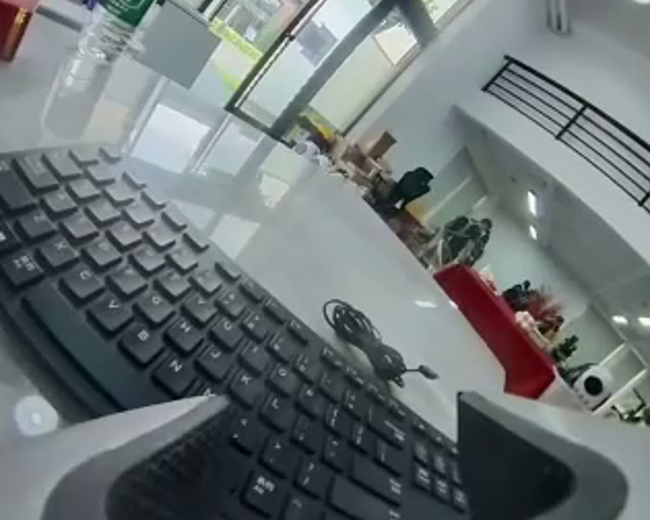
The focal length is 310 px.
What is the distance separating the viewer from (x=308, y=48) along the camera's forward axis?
9.886 feet

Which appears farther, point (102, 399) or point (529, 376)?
point (529, 376)

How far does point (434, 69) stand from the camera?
3372 millimetres

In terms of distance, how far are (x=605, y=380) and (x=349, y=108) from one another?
4.119 m

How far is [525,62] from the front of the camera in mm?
3413

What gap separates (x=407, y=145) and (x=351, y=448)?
174.52 inches

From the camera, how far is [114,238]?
0.146 metres

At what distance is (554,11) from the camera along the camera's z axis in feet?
9.497

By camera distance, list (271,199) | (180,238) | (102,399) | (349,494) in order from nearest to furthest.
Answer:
(102,399) → (349,494) → (180,238) → (271,199)

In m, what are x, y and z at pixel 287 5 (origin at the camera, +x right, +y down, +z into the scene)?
(-0.404, -2.568, 2.591)

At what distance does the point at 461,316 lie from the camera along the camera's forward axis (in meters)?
0.698

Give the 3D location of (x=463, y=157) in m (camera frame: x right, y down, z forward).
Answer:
(2.134, -1.575, 4.412)

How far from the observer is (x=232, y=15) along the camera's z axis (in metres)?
2.470

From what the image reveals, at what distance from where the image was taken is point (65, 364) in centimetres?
9.5

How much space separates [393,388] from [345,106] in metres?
4.012

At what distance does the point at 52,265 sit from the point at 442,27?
452.6 cm

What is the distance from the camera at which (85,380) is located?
97mm

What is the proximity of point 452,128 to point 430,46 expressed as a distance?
1.281 m

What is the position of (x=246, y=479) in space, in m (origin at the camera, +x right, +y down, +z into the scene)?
(-0.033, 0.091, 0.114)

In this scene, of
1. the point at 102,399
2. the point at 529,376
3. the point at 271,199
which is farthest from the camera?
the point at 529,376

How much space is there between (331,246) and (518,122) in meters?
4.383

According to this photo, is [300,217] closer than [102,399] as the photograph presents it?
No

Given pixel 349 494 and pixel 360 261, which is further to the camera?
pixel 360 261
